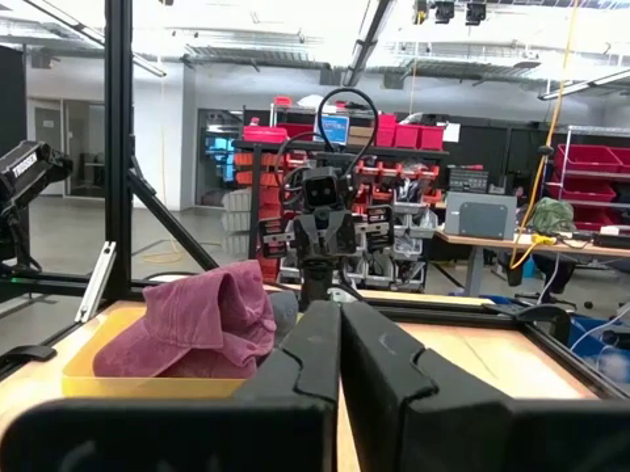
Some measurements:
(1) Tell me how far into the scene the point at [621, 59] sits, measured from the camera. (Unit: centimeters) Tell me briefly.
Solution: I'd say 392 centimeters.
(2) Is the point at [449, 327] located more distant from the camera compared to the point at [488, 93]? Return a boolean.
Solution: False
(3) How far off is the point at [610, 228] from whoever took this picture? (Unit: centimeters) Tell me briefly.
Solution: Roughly 232 centimeters from the viewpoint.
(4) Tell which is farther away: the point at [587, 98] or the point at [475, 269]. Tell me briefly.
Solution: the point at [587, 98]
